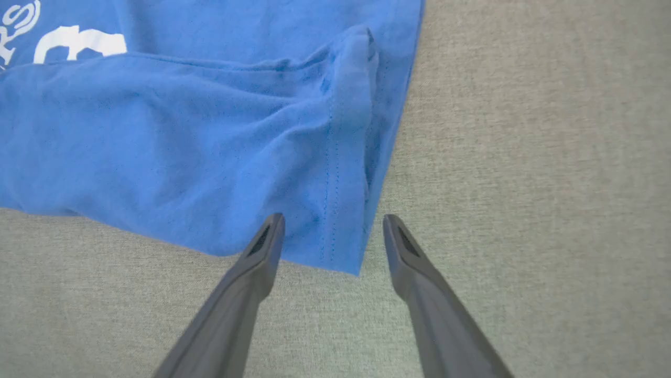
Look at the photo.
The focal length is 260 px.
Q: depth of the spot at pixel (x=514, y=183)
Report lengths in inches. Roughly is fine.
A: About 5 in
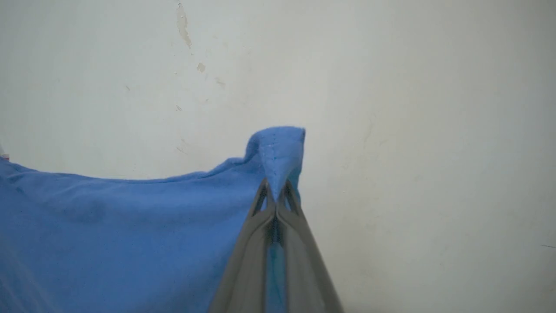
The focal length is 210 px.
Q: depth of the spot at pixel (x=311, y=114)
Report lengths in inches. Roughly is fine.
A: About 17 in
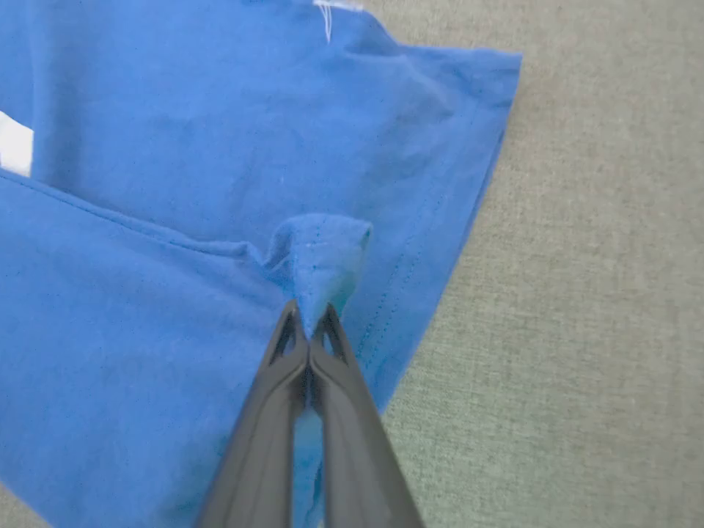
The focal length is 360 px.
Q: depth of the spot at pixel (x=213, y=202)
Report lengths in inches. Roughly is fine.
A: About 5 in
